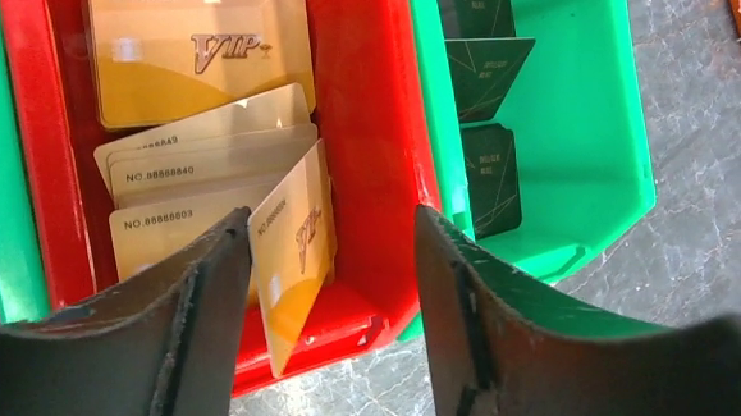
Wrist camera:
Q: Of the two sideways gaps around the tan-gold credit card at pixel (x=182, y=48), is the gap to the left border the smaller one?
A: Yes.
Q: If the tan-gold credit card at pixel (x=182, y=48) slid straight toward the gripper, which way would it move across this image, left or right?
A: Right.
